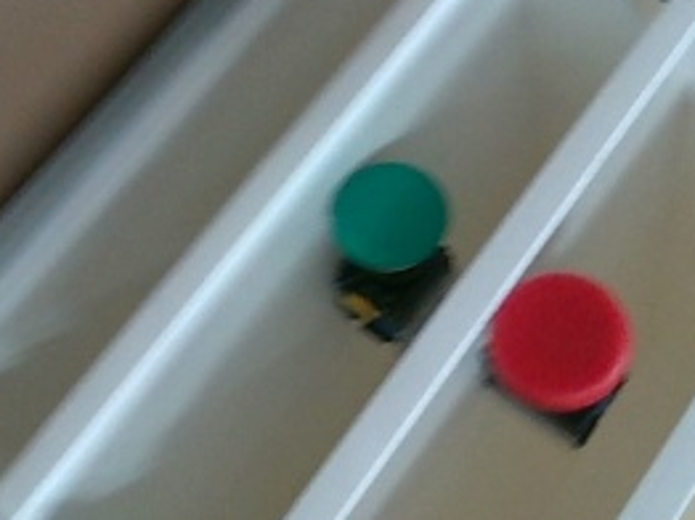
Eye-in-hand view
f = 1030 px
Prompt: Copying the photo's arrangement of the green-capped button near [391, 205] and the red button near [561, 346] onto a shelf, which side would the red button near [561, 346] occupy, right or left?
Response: Right

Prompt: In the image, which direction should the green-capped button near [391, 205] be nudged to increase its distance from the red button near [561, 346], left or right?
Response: Left

